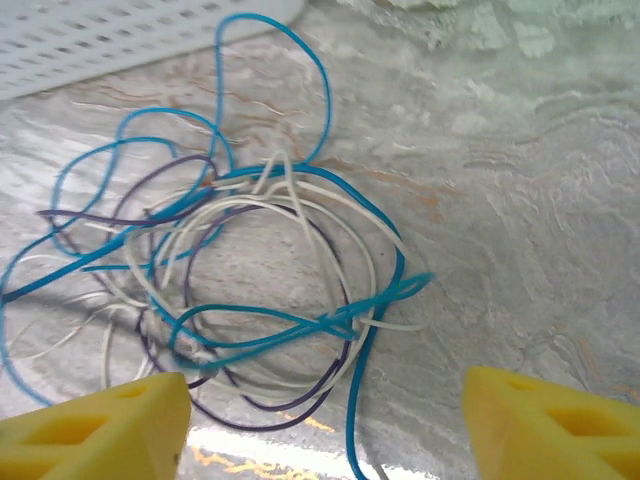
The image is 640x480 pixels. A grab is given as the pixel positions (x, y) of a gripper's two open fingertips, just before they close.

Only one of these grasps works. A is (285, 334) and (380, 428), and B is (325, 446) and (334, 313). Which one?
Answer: A

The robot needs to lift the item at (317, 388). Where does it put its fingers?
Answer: [[302, 354], [360, 404]]

